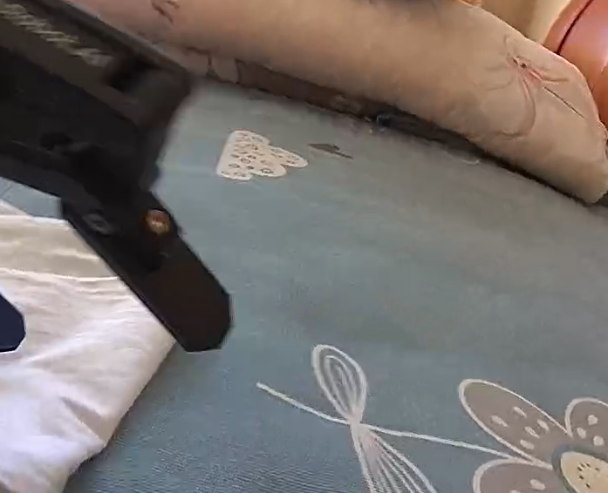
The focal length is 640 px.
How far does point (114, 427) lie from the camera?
20.6cm

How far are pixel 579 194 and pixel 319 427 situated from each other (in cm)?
65.1

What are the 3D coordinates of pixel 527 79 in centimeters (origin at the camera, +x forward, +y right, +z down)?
(79.2, 29.1, -22.4)

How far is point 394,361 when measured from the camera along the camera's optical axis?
1.020 feet

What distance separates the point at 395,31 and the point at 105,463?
0.691m

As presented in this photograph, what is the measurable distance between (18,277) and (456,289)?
26.3 centimetres

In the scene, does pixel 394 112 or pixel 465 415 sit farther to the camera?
pixel 394 112

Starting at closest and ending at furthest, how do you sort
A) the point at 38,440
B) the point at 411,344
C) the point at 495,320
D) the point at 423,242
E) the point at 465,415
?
1. the point at 38,440
2. the point at 465,415
3. the point at 411,344
4. the point at 495,320
5. the point at 423,242

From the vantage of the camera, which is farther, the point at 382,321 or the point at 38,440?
the point at 382,321

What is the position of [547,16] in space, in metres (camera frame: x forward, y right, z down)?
(1.988, 0.827, -0.799)

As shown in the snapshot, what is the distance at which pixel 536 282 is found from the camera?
0.465 metres

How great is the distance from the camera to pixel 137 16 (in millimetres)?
751

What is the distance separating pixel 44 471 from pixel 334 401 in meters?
0.130

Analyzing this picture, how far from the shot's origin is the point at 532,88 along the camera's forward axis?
0.787 m

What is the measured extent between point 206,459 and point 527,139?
2.192ft

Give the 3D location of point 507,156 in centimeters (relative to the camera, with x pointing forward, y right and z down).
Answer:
(78.4, 25.4, -12.0)

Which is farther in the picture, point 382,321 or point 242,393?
point 382,321

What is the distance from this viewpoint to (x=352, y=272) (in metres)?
0.384

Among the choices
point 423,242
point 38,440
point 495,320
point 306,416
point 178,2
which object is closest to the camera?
point 38,440

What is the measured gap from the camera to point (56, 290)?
26.9 centimetres

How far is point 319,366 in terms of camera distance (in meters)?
0.288

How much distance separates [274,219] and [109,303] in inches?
6.71

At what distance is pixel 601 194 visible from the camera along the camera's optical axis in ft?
2.537
